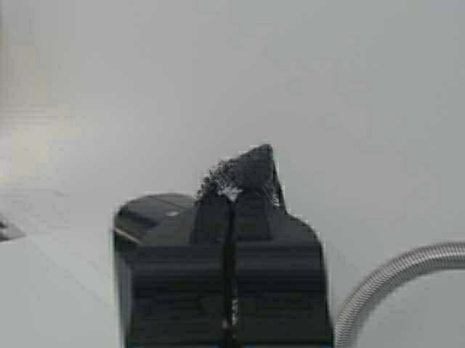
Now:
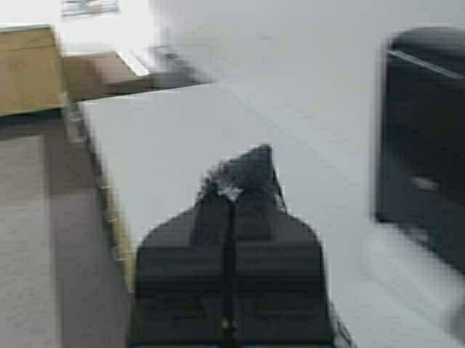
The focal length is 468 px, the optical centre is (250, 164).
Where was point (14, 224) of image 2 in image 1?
out of view
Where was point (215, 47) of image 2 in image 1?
[22, 203]
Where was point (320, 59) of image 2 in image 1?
[99, 215]
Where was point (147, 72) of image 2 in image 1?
out of view
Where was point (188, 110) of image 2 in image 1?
out of view
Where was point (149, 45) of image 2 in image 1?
out of view
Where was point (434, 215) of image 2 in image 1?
out of view
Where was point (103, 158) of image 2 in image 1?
out of view
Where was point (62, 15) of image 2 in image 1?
out of view
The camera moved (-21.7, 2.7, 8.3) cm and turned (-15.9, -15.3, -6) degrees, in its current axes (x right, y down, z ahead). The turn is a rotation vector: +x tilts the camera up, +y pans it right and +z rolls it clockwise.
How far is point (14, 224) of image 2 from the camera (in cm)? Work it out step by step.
Match in image 1: out of view, so can't triangulate
Depth by eye ≈ 233.3 cm
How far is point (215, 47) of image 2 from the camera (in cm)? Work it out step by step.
Match in image 1: (22, 203)
Lens distortion: small
Corrected for the turn = (22, 203) rotated by (15.9, 15.3, 6) degrees = (163, 57)
Parallax in x = 163 - 215 = -52 px
Pixels from centre = 163 - 250 = -87 px
Depth = (focal length × move right - pixels from centre × move ahead) / parallax = (468 × (-21.7) - (-87) × 8.3) / (-52) = (-10155.6 - (-722.1)) / (-52) = -9433.5 / (-52) = 181.4 cm
